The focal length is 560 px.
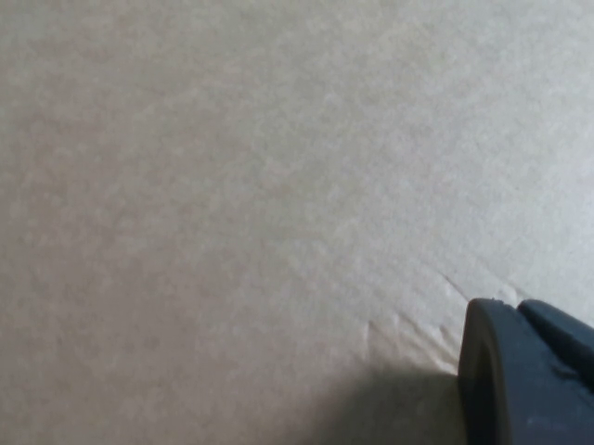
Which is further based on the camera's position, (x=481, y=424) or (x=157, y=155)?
(x=157, y=155)

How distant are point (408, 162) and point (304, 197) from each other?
1.18 inches

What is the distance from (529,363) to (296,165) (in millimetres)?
78

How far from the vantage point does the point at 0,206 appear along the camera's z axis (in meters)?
0.128

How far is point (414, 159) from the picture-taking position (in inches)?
5.88

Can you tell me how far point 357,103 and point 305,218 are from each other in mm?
42

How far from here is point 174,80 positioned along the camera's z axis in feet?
0.519

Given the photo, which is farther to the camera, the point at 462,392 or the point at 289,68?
the point at 289,68

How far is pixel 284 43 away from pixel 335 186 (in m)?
0.049

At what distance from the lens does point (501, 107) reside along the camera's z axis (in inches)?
6.29

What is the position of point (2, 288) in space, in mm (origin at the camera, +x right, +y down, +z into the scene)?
(-62, 13, 118)

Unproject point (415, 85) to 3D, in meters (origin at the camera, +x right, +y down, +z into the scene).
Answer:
(0.034, -0.042, 0.166)

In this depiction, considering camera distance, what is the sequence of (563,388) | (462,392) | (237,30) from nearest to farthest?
(563,388), (462,392), (237,30)

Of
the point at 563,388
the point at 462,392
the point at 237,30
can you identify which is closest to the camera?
the point at 563,388

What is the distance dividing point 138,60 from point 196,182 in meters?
0.043

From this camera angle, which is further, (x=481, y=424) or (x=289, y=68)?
(x=289, y=68)

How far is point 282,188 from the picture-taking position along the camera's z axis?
0.468ft

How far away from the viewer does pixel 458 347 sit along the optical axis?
125 mm

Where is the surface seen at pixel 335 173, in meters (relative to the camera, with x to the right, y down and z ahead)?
(0.009, -0.014, 0.146)

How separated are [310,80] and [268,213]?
47 mm

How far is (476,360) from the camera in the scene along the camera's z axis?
10.6 cm

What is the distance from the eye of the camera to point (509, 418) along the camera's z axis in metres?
0.075

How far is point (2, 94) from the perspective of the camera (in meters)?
0.145
